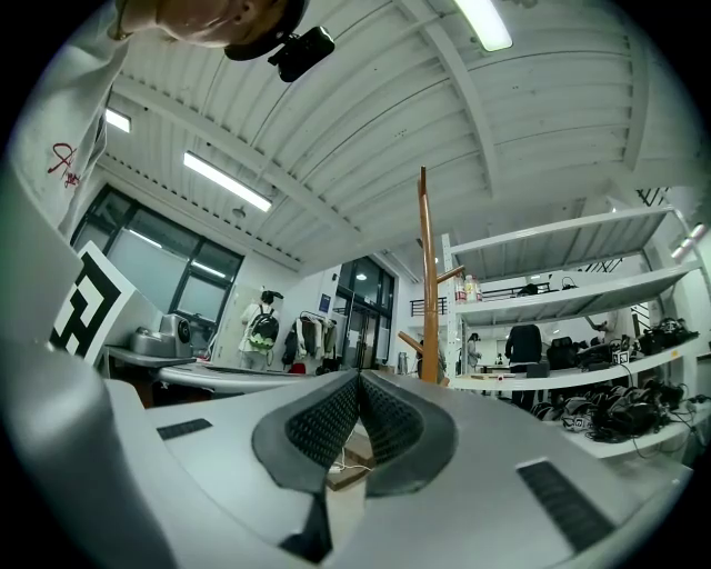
Question: Between the surface at 344,302 and the surface at 420,280, which is at greater depth?
Answer: the surface at 420,280

Question: dist the surface at 344,302 to the surface at 346,341? Report lengths in m.
Answer: 1.16 m

Question: What's the depth of the surface at 277,298 in this frame? Report lengths in m.
Answer: 2.97 m

Question: Based on this photo, what's the distance between the surface at 277,298 and the surface at 234,228? Report lengths in m.
Answer: 1.64 m

Question: How far away from the viewer does the surface at 346,341 sit? Report lengths in m.
Answer: 4.83 m

